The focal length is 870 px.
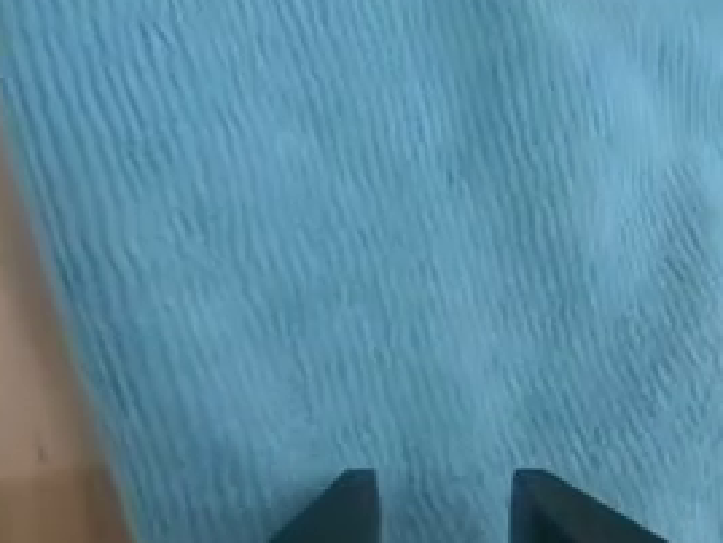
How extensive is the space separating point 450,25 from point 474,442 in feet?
0.20

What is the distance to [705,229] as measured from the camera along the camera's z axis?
0.14 metres

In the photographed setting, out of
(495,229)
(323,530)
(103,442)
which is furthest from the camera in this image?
(495,229)

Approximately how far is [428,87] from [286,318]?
4.0 centimetres

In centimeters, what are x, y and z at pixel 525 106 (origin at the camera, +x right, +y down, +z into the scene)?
(2.4, -2.4, 13.2)

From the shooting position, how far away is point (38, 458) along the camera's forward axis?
0.353 ft

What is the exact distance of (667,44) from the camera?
0.476 feet

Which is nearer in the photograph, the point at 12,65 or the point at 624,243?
the point at 12,65

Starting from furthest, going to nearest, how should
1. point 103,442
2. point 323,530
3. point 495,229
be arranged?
point 495,229 → point 103,442 → point 323,530

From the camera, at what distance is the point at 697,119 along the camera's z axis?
0.475 feet

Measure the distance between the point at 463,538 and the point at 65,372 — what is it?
0.188ft

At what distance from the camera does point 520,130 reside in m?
0.13

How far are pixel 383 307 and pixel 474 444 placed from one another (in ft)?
0.08

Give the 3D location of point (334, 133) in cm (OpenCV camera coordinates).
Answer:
(-0.4, -1.8, 11.9)

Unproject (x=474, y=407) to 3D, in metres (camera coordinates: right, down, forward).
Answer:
(0.016, 0.019, 0.121)

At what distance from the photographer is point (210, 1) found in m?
0.12

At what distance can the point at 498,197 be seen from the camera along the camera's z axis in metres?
0.13

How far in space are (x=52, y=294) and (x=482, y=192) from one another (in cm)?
6.1

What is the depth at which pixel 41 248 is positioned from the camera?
0.11m

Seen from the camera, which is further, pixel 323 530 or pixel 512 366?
pixel 512 366

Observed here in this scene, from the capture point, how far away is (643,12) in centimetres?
14.4

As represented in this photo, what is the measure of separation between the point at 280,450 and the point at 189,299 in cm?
2.2

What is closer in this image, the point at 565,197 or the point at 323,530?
the point at 323,530
